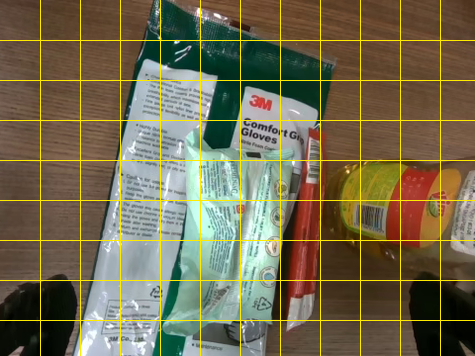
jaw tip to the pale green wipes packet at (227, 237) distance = 9.6 cm.
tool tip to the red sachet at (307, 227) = 14.4 cm.
